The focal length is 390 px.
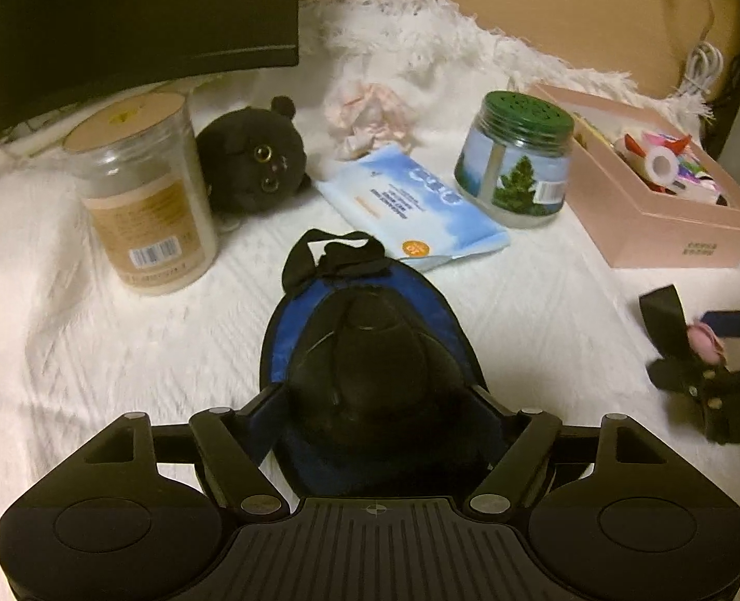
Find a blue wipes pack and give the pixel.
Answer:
(415,205)

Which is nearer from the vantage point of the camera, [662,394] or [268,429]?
[268,429]

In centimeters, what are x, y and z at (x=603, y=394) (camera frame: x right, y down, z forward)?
(12.5, 5.1, 17.7)

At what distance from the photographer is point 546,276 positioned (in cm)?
23.4

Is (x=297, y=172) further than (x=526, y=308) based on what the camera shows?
Yes

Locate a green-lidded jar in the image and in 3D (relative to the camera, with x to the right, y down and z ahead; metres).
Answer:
(517, 163), at (0.094, -0.088, 0.224)

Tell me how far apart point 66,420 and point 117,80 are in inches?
10.99

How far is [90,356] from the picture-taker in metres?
0.180

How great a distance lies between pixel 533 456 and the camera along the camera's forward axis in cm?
7.3

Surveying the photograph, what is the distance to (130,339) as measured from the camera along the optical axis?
19.0 cm

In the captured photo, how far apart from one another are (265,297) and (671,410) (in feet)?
0.810

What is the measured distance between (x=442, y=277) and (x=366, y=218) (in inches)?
2.35

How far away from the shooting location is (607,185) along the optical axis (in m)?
0.233

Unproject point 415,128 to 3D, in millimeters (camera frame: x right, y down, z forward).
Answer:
(43, -166, 346)

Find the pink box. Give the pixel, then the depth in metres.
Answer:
(674,236), 0.222 metres

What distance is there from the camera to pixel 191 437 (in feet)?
0.280

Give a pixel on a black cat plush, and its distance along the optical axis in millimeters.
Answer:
(254, 163), 221 millimeters

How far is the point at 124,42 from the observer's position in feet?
0.733

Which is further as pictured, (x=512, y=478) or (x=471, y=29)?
(x=471, y=29)

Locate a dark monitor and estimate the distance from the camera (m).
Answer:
(113, 24), 0.209 m

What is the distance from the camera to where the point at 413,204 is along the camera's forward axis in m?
0.251

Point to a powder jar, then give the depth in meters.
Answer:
(146, 195), 0.167 meters

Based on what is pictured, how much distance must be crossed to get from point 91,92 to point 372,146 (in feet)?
0.891
